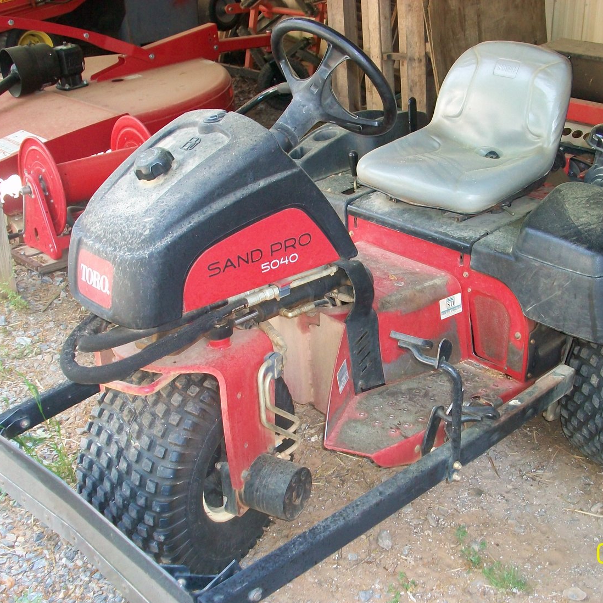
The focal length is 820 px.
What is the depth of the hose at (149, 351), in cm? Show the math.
Edge pixels: (62, 370), (238, 303)
True size ≈ 38.3 cm
Size in pixels = √((238 - 62)² + (370 - 303)²) = 188 px
Distance from the camera = focal length · true size / size in pixels = 820 · 38.3 / 188 = 167.1 cm
